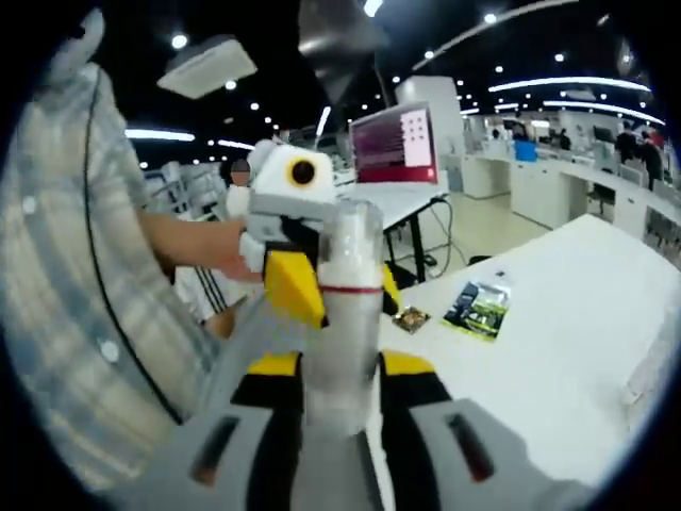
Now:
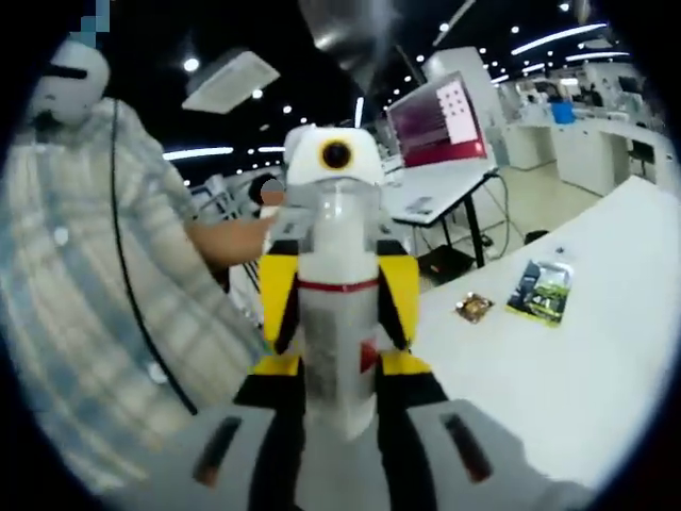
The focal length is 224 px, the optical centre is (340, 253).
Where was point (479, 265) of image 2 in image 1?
[419, 282]
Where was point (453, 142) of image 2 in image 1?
[407, 165]
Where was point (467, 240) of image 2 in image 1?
[411, 258]
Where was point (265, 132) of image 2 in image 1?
[228, 125]
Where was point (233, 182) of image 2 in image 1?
[188, 172]
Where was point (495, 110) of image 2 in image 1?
[458, 139]
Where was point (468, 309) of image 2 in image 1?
[405, 320]
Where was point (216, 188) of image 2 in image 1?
[171, 176]
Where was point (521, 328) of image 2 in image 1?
[457, 341]
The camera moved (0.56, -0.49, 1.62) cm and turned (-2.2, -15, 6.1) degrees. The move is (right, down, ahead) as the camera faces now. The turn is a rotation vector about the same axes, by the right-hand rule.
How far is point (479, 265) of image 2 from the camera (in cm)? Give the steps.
Same point in image 1: (419, 282)
Lens distortion: too large to triangulate
Depth: about 70.6 cm
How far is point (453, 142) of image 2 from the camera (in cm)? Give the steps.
Same point in image 1: (407, 165)
Lens distortion: too large to triangulate
Depth: about 44.5 cm
